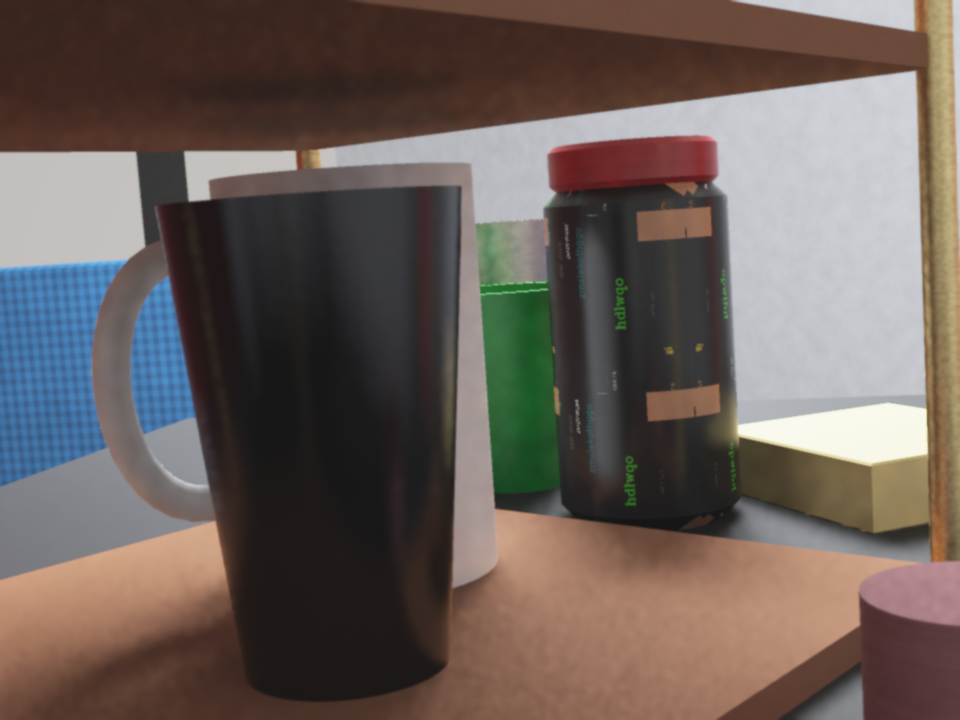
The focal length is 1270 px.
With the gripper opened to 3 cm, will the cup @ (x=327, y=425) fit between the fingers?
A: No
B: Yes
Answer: A
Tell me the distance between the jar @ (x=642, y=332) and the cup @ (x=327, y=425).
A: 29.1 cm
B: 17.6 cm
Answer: B
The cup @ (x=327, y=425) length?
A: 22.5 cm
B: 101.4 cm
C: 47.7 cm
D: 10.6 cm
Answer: D
